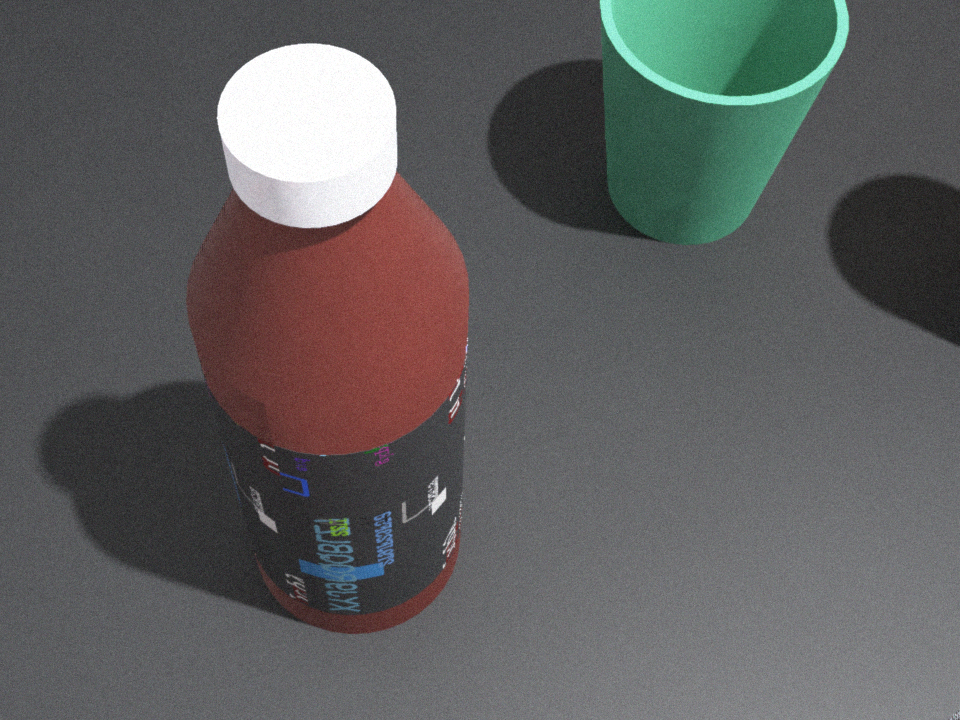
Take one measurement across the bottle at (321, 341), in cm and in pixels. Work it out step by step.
True size ≈ 5.5 cm
Edge pixels: (203, 374), (468, 301)
Apparent size = sqrt((468 - 203)^2 + (374 - 301)^2) = 275 px
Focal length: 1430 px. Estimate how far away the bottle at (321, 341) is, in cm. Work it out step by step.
Distance from the camera = focal length * true size / apparent size = 1430 * 5.5 / 275 = 28.6 cm
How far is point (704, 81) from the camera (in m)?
0.456
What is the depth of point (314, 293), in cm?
25.9
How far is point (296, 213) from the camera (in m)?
0.242
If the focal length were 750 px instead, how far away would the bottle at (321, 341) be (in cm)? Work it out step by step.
Distance from the camera = focal length * true size / apparent size = 750 * 5.5 / 275 = 15.0 cm
